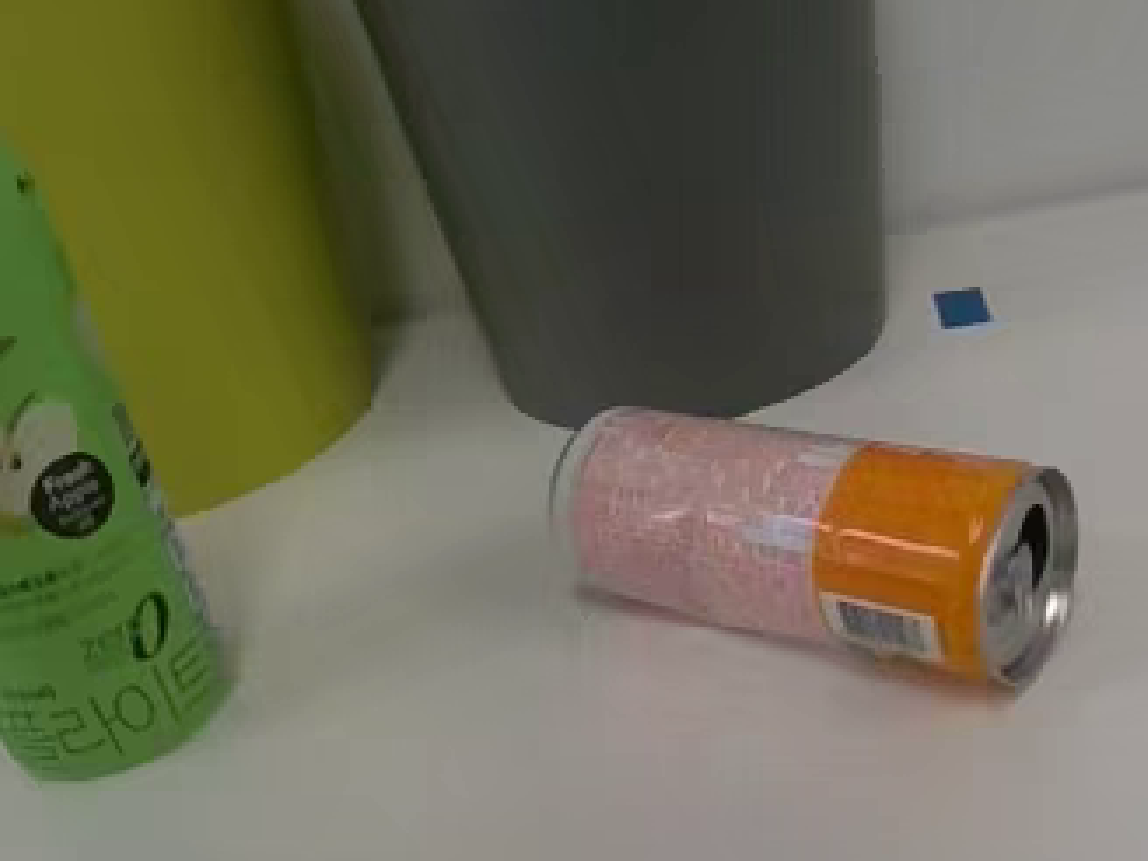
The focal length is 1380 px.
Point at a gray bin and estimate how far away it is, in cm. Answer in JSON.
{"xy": [614, 47], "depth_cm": 42.0}
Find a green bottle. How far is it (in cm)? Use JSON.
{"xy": [33, 488], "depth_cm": 33.2}
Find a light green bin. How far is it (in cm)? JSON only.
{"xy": [103, 152], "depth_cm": 43.8}
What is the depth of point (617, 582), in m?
0.39
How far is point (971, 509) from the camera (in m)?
0.32
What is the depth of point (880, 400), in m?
0.49
